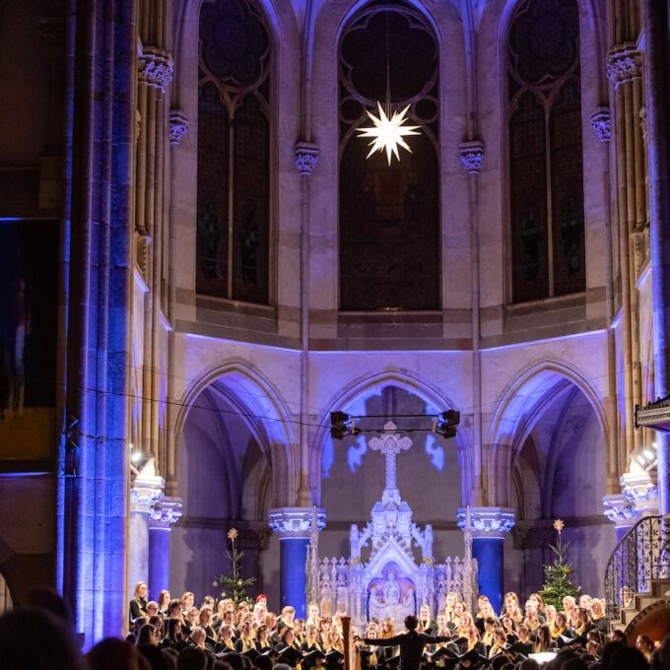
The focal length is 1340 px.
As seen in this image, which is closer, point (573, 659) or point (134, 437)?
point (573, 659)

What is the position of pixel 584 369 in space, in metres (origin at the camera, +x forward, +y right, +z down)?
(25.02, 4.68, 0.66)

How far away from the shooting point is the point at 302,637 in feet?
57.0

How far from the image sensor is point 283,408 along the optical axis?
26.1 m

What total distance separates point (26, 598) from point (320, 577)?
21.7 m

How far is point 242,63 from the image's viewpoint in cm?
2720

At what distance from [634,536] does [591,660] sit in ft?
32.5

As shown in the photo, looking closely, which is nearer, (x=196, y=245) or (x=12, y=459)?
(x=12, y=459)

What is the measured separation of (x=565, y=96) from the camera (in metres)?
26.5

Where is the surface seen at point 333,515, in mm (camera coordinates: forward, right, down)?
(29266, -32, 3963)

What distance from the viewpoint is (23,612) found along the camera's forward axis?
2781mm

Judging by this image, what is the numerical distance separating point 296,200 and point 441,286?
343cm

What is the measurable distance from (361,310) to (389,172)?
9.78 ft

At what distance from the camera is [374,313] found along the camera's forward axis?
27.0m

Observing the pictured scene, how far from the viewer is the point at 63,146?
56.2ft

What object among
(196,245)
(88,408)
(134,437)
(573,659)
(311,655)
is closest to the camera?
(573,659)

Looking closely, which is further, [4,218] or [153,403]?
[153,403]

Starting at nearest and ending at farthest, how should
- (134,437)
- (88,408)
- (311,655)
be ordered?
(311,655), (88,408), (134,437)

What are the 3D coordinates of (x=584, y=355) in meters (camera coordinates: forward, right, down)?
(25.03, 4.68, 0.38)

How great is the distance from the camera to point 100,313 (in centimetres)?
1692

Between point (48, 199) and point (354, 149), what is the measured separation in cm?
1153

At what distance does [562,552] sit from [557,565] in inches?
152

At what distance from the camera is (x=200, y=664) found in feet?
15.6
